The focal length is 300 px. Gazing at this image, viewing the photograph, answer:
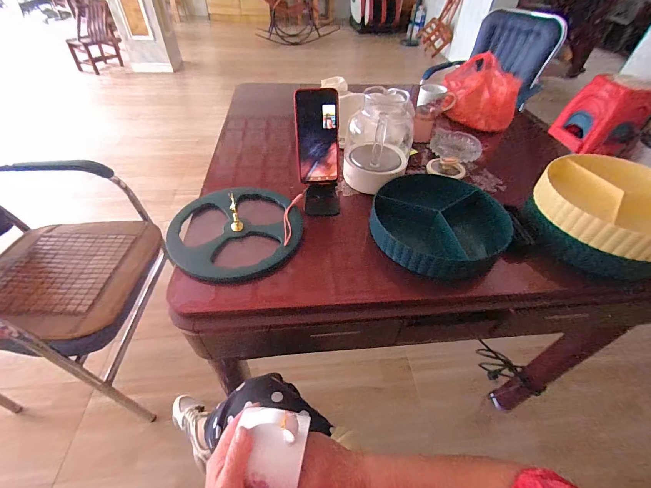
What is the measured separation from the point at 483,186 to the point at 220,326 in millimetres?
624

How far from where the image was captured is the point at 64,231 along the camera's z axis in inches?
38.02

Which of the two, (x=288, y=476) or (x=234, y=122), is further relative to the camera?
(x=234, y=122)

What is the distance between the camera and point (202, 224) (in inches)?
23.43

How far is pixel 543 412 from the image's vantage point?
988 millimetres

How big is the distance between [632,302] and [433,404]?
2.454 feet

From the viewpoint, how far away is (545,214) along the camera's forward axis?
1.742ft

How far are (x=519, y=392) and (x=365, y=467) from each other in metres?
0.874

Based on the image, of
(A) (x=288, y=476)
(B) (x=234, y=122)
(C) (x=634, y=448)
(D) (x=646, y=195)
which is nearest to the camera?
(A) (x=288, y=476)

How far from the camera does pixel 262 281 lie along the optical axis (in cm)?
52.1

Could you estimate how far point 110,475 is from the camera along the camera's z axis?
0.901 meters

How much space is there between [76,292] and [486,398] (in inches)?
52.66

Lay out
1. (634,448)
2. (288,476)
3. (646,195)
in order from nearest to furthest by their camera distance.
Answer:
(288,476) < (646,195) < (634,448)

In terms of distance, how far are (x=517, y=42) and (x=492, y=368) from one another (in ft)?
5.266

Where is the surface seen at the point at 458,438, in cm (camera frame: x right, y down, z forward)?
(46.6, 68.4, 104.3)

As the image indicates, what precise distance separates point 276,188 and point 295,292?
0.730 ft

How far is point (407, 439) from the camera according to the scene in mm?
1078

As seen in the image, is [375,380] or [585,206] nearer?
[585,206]

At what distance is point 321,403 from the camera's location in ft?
3.892

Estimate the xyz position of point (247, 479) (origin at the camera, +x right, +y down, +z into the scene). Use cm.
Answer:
(-8.2, 24.8, 31.3)

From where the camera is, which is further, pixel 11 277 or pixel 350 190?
pixel 11 277

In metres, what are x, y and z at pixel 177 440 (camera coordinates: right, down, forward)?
(-0.483, 0.641, 0.968)

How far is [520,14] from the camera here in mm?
1468
